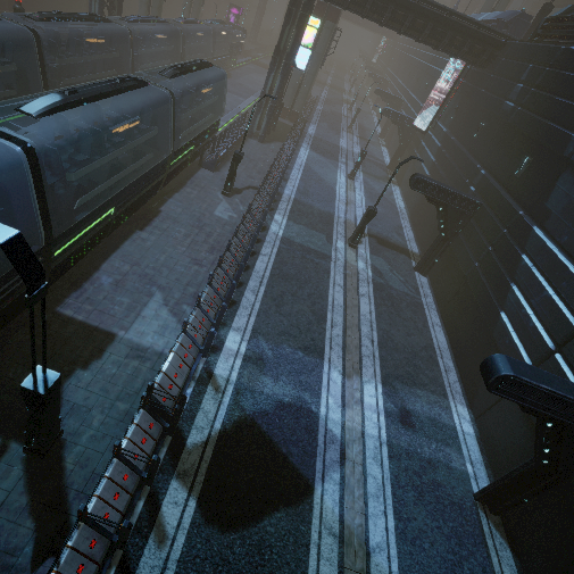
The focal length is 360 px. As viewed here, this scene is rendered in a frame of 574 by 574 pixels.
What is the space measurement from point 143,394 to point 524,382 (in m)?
8.40

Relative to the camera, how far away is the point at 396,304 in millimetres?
17831

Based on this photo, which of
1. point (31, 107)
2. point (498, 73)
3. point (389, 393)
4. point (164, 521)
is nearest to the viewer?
point (164, 521)

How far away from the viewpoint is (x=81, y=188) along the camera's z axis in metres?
11.5

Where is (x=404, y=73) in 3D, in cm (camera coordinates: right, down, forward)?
(1616, -2973, 4904)

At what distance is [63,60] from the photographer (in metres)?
16.4

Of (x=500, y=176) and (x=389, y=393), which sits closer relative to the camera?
(x=389, y=393)

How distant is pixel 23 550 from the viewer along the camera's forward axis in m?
6.91

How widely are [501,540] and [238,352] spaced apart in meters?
8.98

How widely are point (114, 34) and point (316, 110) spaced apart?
1092 inches

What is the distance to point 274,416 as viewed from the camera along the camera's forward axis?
1095cm

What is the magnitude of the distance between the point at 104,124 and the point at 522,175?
17780 mm

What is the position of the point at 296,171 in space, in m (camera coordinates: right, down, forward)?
(0.63, -8.57, 26.12)

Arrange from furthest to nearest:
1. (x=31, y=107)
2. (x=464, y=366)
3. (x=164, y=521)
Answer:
(x=464, y=366) → (x=31, y=107) → (x=164, y=521)

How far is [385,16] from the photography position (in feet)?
71.4

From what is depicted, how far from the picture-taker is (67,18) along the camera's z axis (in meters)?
16.6

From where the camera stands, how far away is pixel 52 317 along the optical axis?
1043cm

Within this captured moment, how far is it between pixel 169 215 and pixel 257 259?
455cm

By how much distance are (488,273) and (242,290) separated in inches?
408

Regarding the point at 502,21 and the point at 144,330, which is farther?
the point at 502,21

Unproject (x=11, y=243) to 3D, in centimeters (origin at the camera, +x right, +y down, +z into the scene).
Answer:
(-378, -60, 476)

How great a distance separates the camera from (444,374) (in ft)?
50.3

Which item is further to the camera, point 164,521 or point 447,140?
point 447,140
